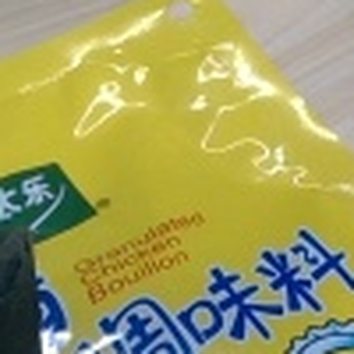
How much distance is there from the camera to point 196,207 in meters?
0.17

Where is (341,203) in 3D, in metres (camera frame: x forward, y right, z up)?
(0.173, 0.038, -0.006)

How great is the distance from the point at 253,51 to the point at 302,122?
0.080 ft

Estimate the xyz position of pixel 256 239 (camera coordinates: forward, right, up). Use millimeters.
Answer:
(162, 17, -13)

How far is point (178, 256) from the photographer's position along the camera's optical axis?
157 mm

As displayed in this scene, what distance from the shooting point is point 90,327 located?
14.5 cm

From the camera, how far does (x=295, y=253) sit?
160 millimetres

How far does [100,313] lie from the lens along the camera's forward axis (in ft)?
0.48

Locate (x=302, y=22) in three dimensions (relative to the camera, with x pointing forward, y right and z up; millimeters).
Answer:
(240, 40, 48)

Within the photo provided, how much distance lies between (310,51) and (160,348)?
12.2 cm

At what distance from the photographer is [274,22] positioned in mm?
239

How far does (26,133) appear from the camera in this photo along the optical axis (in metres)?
0.18

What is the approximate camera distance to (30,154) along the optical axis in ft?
0.59

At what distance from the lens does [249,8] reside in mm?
243
